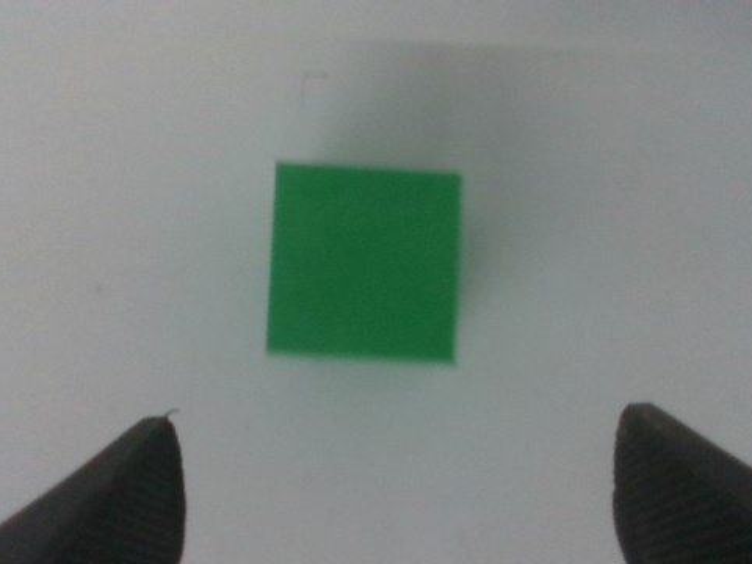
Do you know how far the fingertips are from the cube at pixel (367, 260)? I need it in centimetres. 7.2
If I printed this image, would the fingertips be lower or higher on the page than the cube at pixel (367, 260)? lower
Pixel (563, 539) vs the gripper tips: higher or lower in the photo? lower
